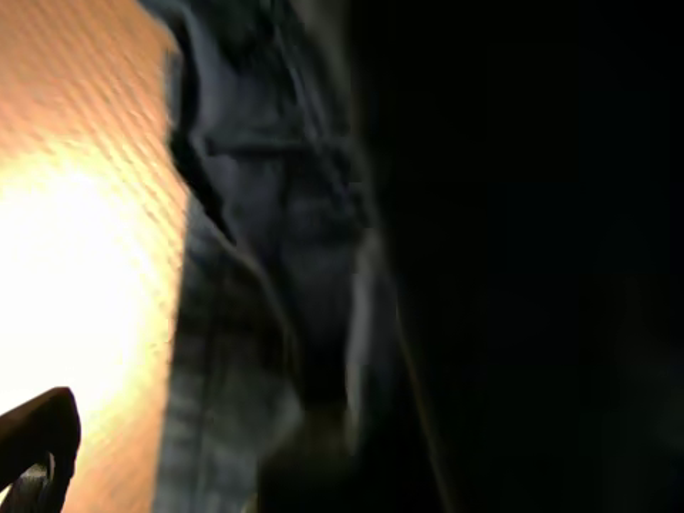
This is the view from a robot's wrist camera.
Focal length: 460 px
Operator: i need the depth for pixel column 304, row 170
Tell me briefly.
Robot: Estimated at 12.5cm.
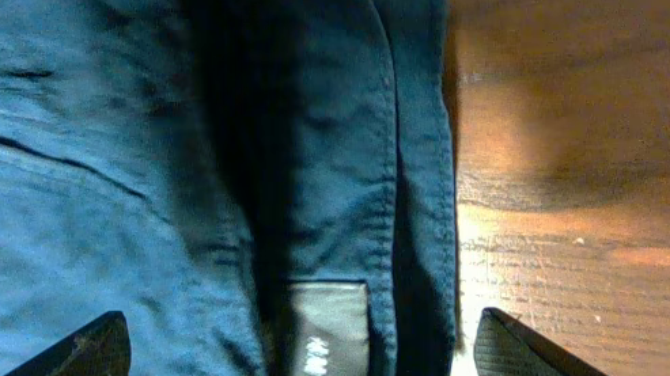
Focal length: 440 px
Operator: i need the depth for pixel column 22, row 194
Tell me briefly.
Robot: Estimated at 17.8cm.
